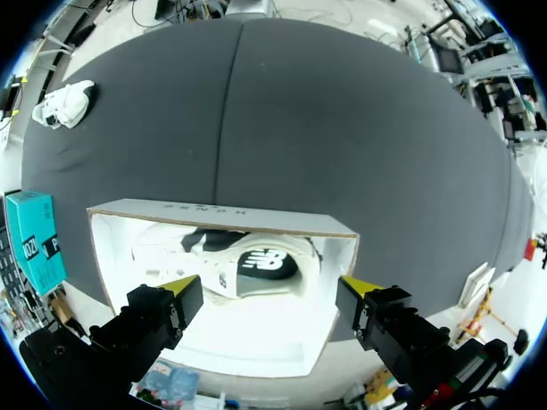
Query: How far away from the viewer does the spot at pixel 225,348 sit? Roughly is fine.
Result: I'd say 30 cm.
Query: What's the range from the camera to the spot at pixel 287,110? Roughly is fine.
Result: Somewhere near 27 cm.
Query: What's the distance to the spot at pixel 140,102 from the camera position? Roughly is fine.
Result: 25 cm or so.
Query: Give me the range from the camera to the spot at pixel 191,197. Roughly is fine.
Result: It's 28 cm away.
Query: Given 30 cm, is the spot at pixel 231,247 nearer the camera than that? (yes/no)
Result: Yes.
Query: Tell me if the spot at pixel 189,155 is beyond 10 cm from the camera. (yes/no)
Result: Yes.
